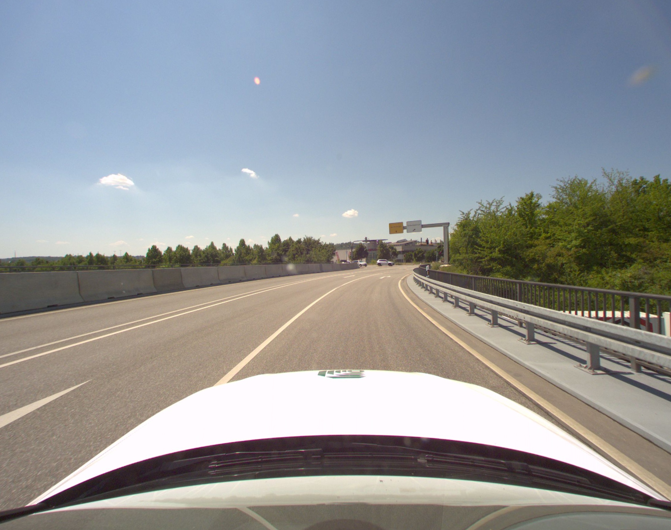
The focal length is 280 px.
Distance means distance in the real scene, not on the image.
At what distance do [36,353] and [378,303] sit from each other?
8.94 m

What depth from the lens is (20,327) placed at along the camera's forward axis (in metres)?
6.87

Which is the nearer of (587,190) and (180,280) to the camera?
(180,280)

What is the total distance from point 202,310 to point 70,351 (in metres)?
4.26

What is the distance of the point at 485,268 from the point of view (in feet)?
114

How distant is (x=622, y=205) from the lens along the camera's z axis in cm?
2833

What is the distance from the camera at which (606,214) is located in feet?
103

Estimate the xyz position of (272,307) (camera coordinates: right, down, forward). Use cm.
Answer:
(-219, 147, 988)

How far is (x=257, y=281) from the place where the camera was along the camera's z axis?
75.3 feet

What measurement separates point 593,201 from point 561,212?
4144 millimetres

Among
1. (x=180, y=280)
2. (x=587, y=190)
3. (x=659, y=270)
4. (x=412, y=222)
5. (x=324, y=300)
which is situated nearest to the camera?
(x=324, y=300)

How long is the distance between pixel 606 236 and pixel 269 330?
35.9 m

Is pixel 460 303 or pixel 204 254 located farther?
pixel 204 254

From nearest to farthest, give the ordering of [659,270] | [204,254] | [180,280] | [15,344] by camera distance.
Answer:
[15,344] < [180,280] < [659,270] < [204,254]

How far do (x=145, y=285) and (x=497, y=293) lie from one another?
14.3 metres

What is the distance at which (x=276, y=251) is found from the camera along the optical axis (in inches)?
2682

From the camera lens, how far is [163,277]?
14492 millimetres

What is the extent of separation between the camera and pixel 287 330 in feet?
21.7

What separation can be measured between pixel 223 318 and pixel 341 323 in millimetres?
3396

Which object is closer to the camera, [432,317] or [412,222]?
[432,317]

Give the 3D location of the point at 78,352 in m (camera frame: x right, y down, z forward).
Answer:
(-4.42, 1.49, 4.94)

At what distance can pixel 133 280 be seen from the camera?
12657 mm

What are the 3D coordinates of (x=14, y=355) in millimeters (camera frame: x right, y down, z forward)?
(-5336, 1484, 4779)
